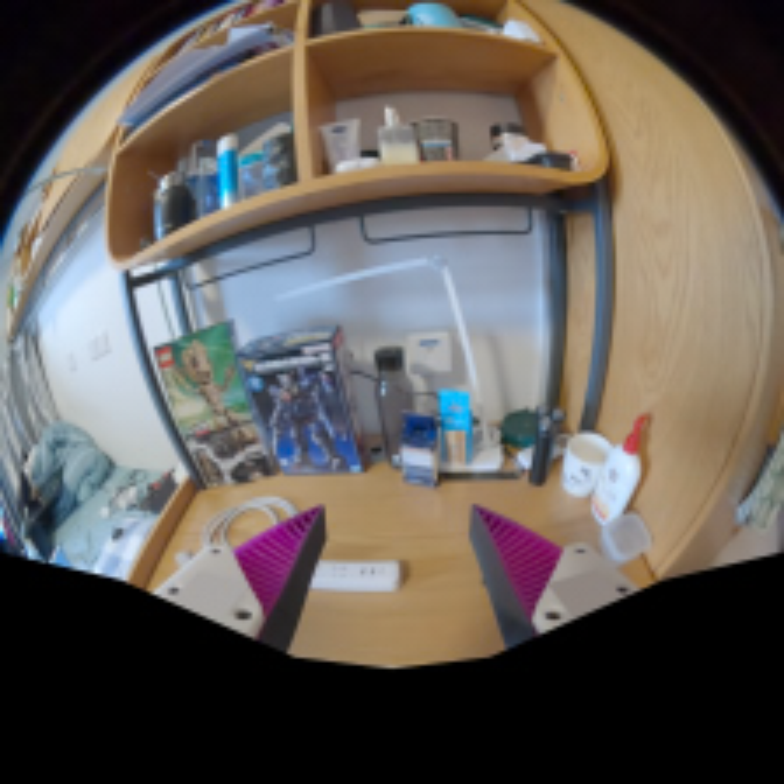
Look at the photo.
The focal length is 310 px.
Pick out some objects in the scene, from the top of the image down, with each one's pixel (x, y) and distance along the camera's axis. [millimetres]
1. clear plastic container: [204, 183]; 318 mm
2. blue robot model box: [299, 383]; 533 mm
3. clear plastic container: [393, 386]; 562 mm
4. small blue box: [456, 435]; 564 mm
5. white mug: [586, 456]; 459 mm
6. white desk lamp: [488, 456]; 600 mm
7. small blue box: [418, 456]; 550 mm
8. white glue bottle: [621, 470]; 353 mm
9. white cable: [215, 533]; 500 mm
10. clear plastic container: [624, 537]; 326 mm
11. white power strip: [330, 575]; 389 mm

